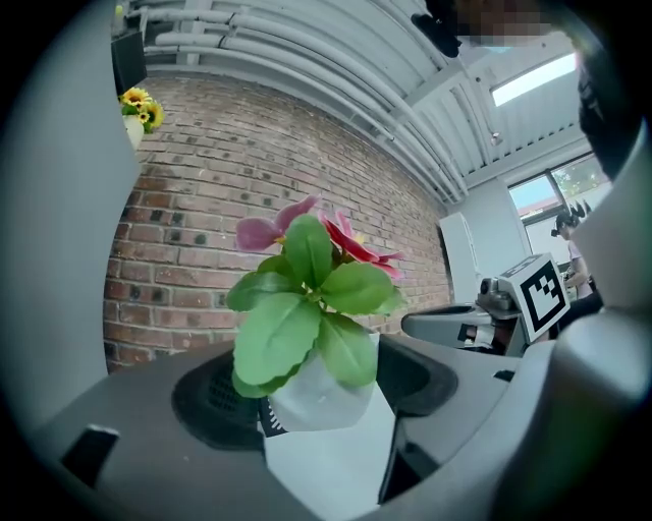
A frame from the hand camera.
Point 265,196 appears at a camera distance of 54.6 centimeters.
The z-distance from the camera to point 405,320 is 17.2 centimeters.
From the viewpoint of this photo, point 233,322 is 39.9 centimeters away.
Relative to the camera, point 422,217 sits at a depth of 141.1 centimeters.
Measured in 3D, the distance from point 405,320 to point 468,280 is 176.3 centimeters.
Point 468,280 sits 125.0 centimeters from the camera.
